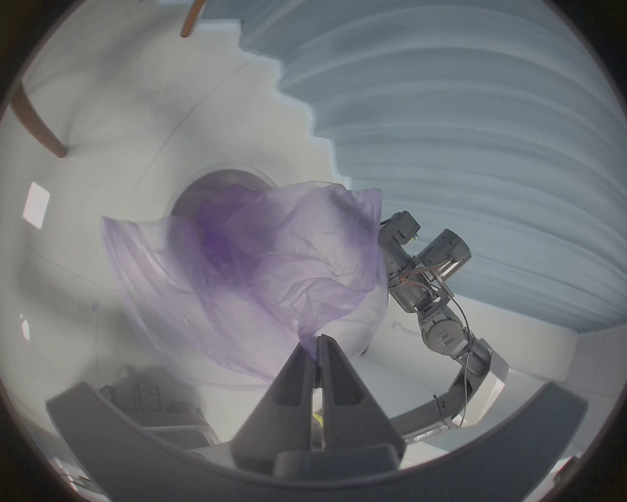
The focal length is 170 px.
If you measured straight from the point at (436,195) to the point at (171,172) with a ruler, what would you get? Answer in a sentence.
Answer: The point at (436,195) and the point at (171,172) are 92.7 cm apart.
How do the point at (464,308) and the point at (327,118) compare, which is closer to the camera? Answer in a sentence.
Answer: Of the point at (464,308) and the point at (327,118), the one in front from the camera's view is the point at (327,118).
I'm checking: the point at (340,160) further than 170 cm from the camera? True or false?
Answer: False.
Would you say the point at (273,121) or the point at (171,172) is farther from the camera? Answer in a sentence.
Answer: Measured from the camera, the farther of the point at (273,121) and the point at (171,172) is the point at (273,121).
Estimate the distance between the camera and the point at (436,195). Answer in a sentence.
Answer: The estimated depth of the point at (436,195) from the camera is 60.9 cm.
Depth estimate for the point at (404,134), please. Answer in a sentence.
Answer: The estimated depth of the point at (404,134) from the camera is 48.6 cm.
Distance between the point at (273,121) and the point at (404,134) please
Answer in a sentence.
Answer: Taking depth into account, the point at (273,121) and the point at (404,134) are 45.9 cm apart.
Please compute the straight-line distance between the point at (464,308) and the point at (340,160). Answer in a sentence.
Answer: The vector from the point at (464,308) to the point at (340,160) has a length of 200.8 cm.
